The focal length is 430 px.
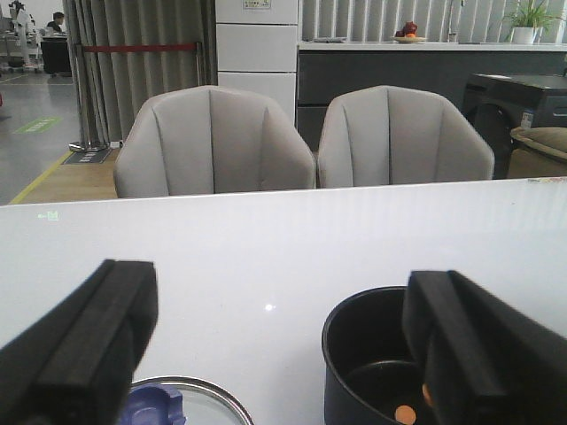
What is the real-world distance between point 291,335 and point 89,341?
1.437 ft

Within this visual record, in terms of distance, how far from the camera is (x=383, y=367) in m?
0.443

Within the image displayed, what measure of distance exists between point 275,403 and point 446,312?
35.3cm

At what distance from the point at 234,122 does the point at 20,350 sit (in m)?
1.098

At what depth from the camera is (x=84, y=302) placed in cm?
8.3

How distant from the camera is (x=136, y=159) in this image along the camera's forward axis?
1020mm

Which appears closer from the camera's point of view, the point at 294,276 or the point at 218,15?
the point at 294,276

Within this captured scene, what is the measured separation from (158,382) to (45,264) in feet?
1.030

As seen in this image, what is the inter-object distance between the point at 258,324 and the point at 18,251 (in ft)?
1.321

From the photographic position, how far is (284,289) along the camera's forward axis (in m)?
0.577

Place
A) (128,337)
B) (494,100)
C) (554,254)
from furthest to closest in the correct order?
(494,100)
(554,254)
(128,337)

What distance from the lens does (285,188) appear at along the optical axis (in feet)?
3.679

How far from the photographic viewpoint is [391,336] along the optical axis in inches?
17.39

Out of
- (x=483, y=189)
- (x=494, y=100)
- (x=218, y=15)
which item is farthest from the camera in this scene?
(x=218, y=15)

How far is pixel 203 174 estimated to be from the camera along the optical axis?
3.772 feet

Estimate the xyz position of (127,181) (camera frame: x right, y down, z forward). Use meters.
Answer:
(-0.360, -0.027, 1.000)

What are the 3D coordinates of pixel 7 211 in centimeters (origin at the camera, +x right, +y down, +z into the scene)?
(-49.2, 3.3, 78.0)

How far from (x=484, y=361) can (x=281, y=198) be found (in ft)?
2.600

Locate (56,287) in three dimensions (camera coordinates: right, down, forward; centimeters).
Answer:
(-29.8, 12.4, 57.2)

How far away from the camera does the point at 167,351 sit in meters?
0.464

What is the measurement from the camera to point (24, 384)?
6.4 cm

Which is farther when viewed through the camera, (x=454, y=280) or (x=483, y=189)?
(x=483, y=189)
